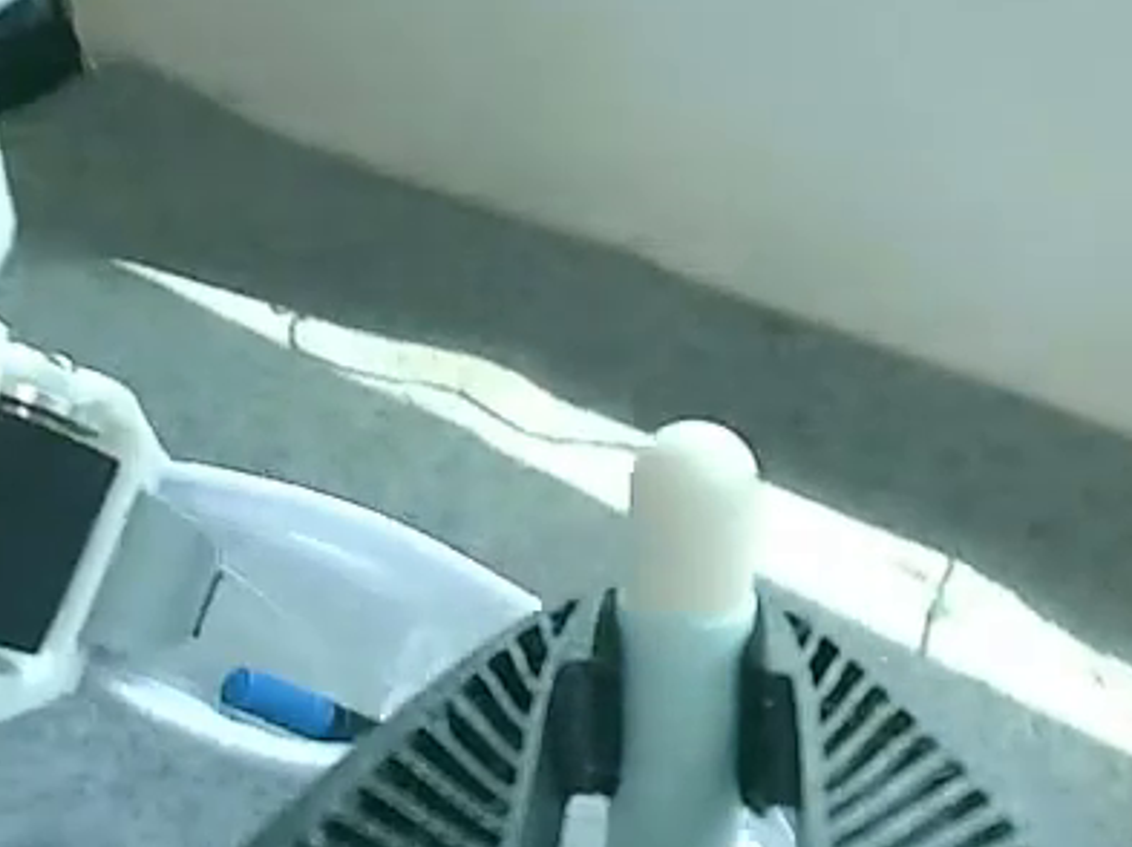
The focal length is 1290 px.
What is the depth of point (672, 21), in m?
0.542
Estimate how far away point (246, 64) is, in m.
0.696
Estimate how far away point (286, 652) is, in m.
0.230
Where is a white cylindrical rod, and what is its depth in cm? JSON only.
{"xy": [689, 583], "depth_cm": 12.8}
